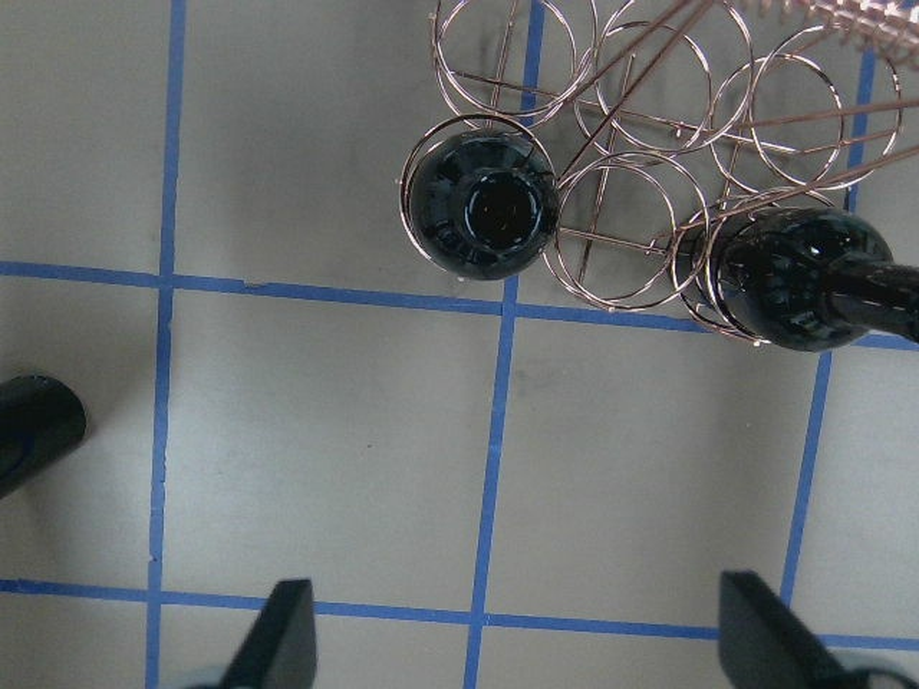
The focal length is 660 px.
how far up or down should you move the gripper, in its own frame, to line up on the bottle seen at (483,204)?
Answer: up 10cm
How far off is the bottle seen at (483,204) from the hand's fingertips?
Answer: 12cm
